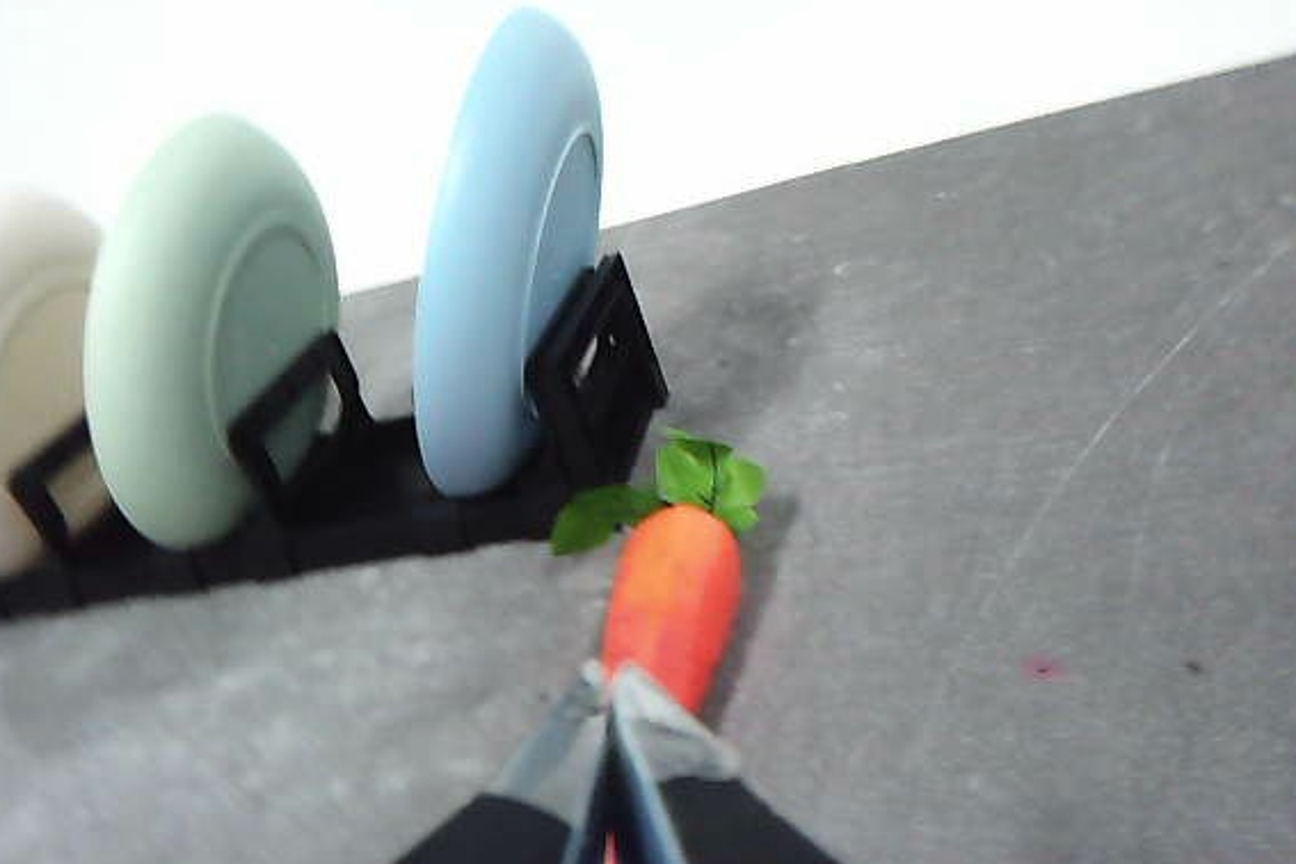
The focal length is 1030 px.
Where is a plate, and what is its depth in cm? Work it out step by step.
Location: (515, 222)
Endpoints: (449, 494), (565, 31)
Apparent size = sqrt((565 - 449)**2 + (494 - 31)**2) = 477 px
Real size ~ 17.7 cm
Depth = focal length * real size / apparent size = 1030 * 17.7 / 477 = 38.2 cm
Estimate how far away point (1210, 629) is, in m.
0.283
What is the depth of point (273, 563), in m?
0.484
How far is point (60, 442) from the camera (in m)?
0.515
